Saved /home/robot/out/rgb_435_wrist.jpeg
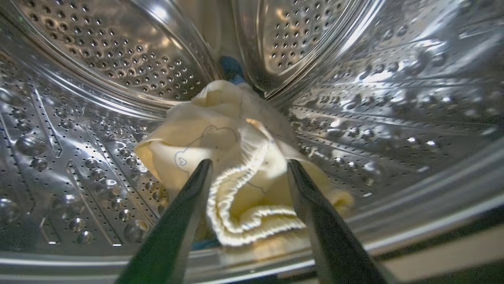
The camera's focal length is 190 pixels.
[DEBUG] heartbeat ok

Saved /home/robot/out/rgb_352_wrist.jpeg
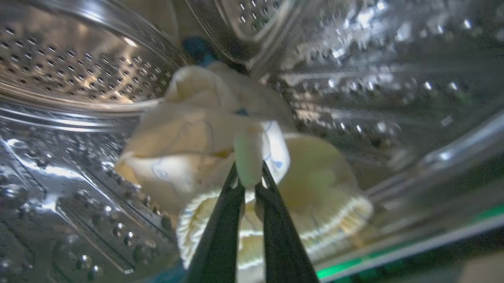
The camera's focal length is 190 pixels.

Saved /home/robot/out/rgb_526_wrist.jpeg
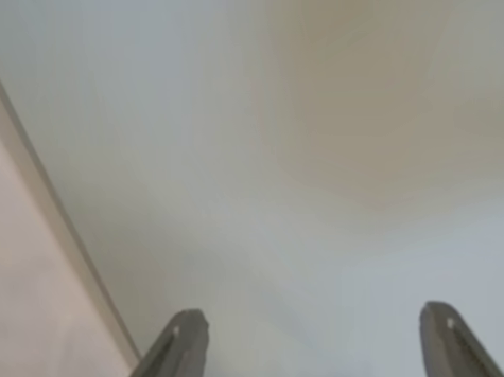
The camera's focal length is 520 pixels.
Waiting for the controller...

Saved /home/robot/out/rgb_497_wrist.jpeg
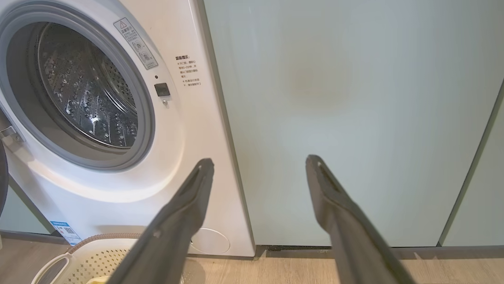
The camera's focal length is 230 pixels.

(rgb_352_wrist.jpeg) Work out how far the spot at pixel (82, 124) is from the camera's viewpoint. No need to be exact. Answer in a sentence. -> The spot at pixel (82, 124) is at a depth of 277 millimetres.
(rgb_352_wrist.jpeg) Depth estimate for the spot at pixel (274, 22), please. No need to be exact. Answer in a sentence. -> The camera is separated from the spot at pixel (274, 22) by 261 millimetres.
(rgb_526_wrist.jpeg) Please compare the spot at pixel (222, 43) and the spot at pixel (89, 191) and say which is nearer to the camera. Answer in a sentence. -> Between the spot at pixel (222, 43) and the spot at pixel (89, 191), the one that comes first in depth is the spot at pixel (222, 43).
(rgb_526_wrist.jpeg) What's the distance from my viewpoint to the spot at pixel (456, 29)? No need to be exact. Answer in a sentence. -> The distance between the camera and the spot at pixel (456, 29) comes out to 171 millimetres.
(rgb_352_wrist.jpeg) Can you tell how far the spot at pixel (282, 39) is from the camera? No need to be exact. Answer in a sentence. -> The picture puts the spot at pixel (282, 39) at a depth of 271 millimetres.
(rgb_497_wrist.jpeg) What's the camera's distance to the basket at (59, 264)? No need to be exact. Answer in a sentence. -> The basket at (59, 264) lies at roughly 547 millimetres from the camera.
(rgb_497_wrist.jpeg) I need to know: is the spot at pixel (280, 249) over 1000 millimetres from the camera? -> no
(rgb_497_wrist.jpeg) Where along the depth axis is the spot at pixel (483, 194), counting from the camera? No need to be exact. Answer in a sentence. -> Along the camera's viewing axis, the spot at pixel (483, 194) is 391 millimetres out.
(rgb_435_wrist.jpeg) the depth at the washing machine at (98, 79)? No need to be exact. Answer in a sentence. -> The distance between the camera and the washing machine at (98, 79) comes out to 300 millimetres.
